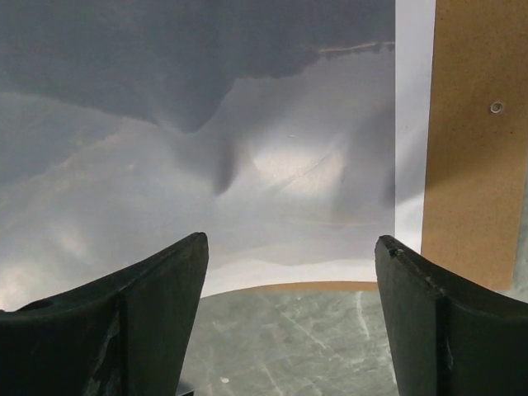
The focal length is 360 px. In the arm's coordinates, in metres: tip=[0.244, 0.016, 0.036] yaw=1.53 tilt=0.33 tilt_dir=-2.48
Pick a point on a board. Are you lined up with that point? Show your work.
Board: at (478, 148)
Going straight down, the gripper lands at: (305, 203)
Error right in the picture ≈ 0.069 m
Error up in the picture ≈ 0.036 m
Picture right, in the arm's axes = (cos(yaw), sin(yaw)) = (cos(1.53), sin(1.53)) = (0.041, 0.999)
Picture up, in the arm's axes = (-sin(yaw), cos(yaw)) = (-0.999, 0.041)
Move = error right * picture right + error up * picture up = 0.069 * (0.041, 0.999) + 0.036 * (-0.999, 0.041) = (-0.033, 0.070) m
New position = tip + move = (0.244, 0.016) + (-0.033, 0.070) = (0.211, 0.086) m
Distance to move = sqrt((-0.033)^2 + 0.070^2) = 0.077 m
Lined up (within 0.02 m)? 0.077 >= 0.02, so no
